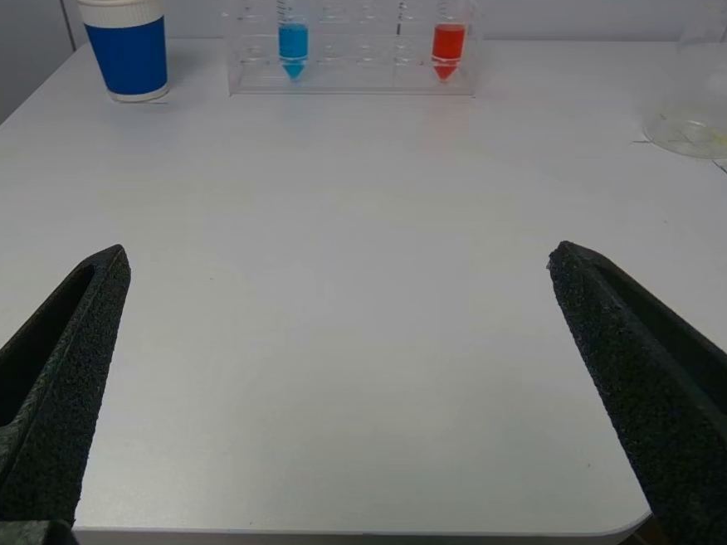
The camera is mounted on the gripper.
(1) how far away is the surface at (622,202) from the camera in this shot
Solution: 39.7 centimetres
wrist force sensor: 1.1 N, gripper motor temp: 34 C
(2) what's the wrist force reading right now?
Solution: The wrist force sensor reads 1.1 N.
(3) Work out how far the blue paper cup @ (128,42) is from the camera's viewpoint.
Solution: 44.7 centimetres
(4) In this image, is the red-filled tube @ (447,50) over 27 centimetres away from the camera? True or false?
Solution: True
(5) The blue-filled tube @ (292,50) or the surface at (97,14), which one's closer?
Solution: The surface at (97,14)
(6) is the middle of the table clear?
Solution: Yes, the middle of the table is clear.
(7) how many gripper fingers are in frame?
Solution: Two fingers.
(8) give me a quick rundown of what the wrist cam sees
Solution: A white tabletop seen between two dark gripper fingers, with a blue and white cup, a clear rack holding tubes of colored liquid, and a clear glass vessel toward the back.
